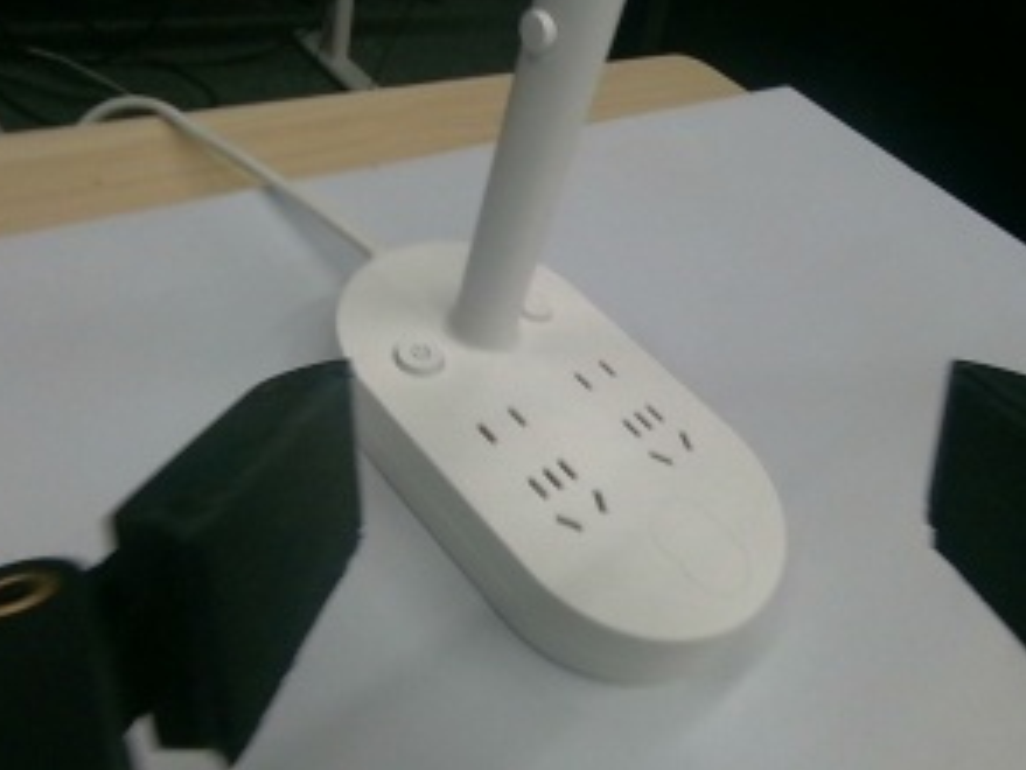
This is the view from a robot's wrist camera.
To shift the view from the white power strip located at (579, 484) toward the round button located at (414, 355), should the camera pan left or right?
left
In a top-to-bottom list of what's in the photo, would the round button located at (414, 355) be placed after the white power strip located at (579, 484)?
no
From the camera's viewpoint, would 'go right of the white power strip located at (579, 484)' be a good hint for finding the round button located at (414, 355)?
no
